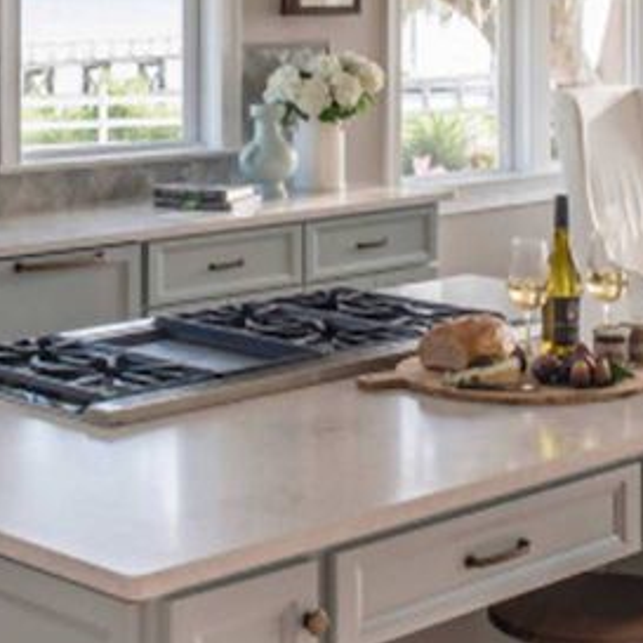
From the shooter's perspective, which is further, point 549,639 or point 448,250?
point 448,250

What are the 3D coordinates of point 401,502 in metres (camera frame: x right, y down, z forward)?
(0.10, 0.24, 2.62)

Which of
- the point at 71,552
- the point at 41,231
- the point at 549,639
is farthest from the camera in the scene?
the point at 41,231

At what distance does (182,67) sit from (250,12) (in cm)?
29

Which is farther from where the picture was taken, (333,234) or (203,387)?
(333,234)

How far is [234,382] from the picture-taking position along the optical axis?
10.7ft

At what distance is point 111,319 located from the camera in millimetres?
5564

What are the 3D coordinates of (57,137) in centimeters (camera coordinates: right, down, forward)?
(-82, -57, 628)

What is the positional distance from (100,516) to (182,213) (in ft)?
11.5

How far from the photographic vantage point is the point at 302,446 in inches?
115

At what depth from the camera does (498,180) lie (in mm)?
7599

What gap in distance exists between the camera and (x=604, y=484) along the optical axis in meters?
2.98

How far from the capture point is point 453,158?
300 inches

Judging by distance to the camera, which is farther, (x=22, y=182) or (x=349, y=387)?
(x=22, y=182)

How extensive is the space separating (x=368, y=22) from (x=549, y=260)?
3767 mm

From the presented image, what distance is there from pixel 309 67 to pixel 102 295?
1452 millimetres

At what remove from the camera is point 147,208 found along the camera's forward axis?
6194 mm

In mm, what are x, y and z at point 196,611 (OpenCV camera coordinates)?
(-148, 344, 2369)

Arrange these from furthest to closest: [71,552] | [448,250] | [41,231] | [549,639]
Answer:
[448,250]
[41,231]
[549,639]
[71,552]

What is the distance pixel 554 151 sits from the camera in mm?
7914

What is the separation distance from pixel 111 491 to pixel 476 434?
619mm

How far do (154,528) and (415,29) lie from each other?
5157mm

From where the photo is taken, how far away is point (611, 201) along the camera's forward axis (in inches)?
274
